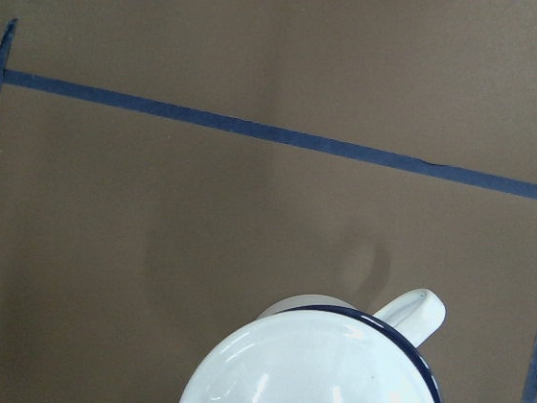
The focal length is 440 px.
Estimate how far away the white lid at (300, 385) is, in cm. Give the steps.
Actual size ≈ 9.2 cm
Endpoints: (187, 385), (426, 385)
Size in pixels = 426 - 187 = 239 px
Depth = focal length × actual size / size in pixels = 440 × 9.2 / 239 = 16.9 cm
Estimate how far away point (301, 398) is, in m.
0.167
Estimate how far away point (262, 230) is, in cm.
29.5
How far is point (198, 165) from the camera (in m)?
0.297
